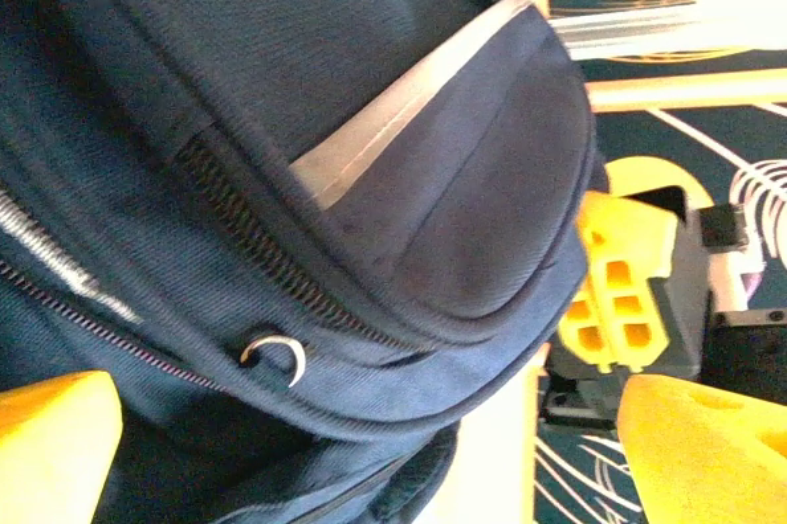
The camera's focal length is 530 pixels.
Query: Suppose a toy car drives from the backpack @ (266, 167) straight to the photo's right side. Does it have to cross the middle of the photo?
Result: Yes
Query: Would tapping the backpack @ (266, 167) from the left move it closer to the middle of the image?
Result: Yes
